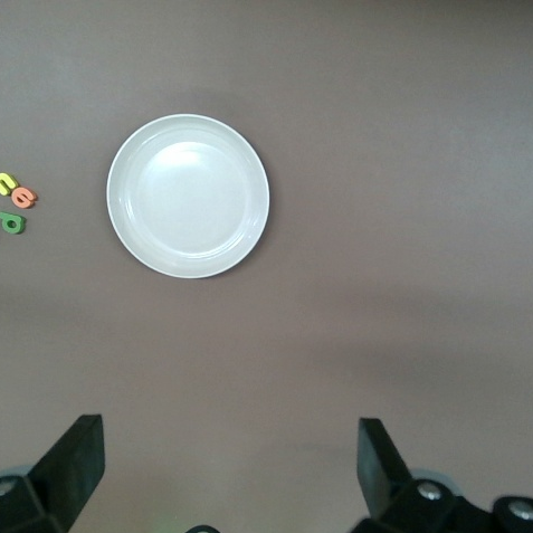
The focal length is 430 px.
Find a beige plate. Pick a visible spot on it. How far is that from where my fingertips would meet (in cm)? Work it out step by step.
Where the fingertips would meet: pixel (234, 427), depth: about 16.4 cm
Beige plate: pixel (188, 197), depth: about 54.7 cm
Forward = object depth - fingertip depth = 54.7 - 16.4 = 38.3 cm
Right of the fingertips: about -8.4 cm
Down from the fingertips: about -15.2 cm
Total distance = sqrt(forward^2 + right^2 + down^2) = sqrt(38.3^2 + (-8.4)^2 + (-15.2)^2) = 42.1 cm
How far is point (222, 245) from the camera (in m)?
0.557
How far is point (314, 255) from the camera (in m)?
0.566
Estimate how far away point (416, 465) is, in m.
0.622
